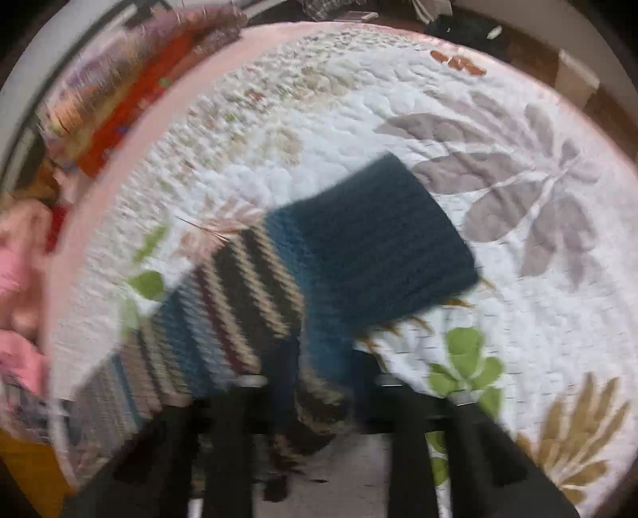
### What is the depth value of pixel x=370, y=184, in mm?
approx. 136 mm

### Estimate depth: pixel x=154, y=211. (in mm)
approx. 202 mm

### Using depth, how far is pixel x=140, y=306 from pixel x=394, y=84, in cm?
approx. 29.5 cm

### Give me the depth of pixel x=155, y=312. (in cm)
approx. 16.5 cm

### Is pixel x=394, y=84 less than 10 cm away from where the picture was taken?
nope

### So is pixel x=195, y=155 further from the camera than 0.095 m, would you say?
yep

